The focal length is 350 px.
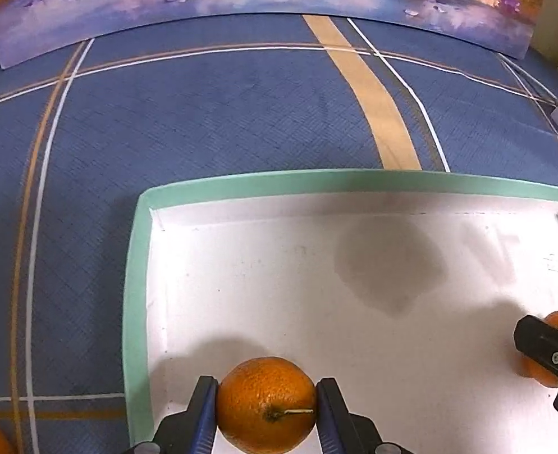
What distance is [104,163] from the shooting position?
170 millimetres

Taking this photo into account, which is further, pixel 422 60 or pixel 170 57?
pixel 422 60

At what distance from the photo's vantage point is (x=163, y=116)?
189mm

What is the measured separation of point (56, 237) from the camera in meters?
0.147

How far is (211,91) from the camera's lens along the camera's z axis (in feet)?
0.664

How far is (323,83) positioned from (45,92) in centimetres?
20.0

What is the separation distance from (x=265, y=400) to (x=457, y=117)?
230mm

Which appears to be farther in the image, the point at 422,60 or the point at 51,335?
the point at 422,60

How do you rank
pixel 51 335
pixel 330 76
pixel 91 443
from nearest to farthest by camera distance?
1. pixel 91 443
2. pixel 51 335
3. pixel 330 76

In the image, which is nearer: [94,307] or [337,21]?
[94,307]

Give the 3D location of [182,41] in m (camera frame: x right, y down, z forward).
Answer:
(-0.072, -0.149, 0.236)

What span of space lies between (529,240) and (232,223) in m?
0.184

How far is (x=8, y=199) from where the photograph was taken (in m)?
0.155

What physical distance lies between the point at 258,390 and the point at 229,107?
15.8cm

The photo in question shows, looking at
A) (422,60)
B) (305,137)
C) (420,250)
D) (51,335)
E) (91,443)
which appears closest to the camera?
(91,443)

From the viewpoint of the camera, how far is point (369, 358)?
13.4cm

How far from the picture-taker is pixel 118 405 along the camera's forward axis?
0.115 metres

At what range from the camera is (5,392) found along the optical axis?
0.355 feet

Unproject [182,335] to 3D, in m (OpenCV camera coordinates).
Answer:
(-0.039, 0.043, 0.131)

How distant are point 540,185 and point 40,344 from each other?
0.285 metres

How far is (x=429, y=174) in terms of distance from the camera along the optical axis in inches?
6.06

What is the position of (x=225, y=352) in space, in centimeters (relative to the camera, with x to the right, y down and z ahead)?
(-2.1, 5.0, 12.9)

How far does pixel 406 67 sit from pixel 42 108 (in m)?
0.272
